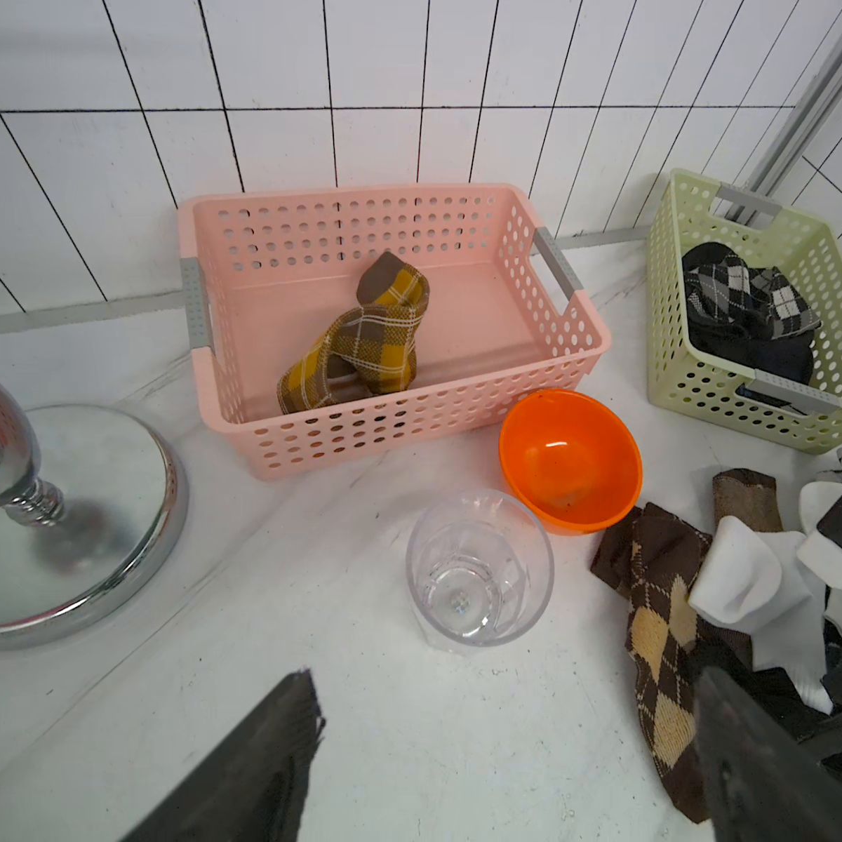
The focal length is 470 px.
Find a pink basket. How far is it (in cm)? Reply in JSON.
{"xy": [276, 252], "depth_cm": 42.1}
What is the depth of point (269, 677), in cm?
28.4
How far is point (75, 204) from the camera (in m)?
0.357
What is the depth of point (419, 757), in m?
0.280
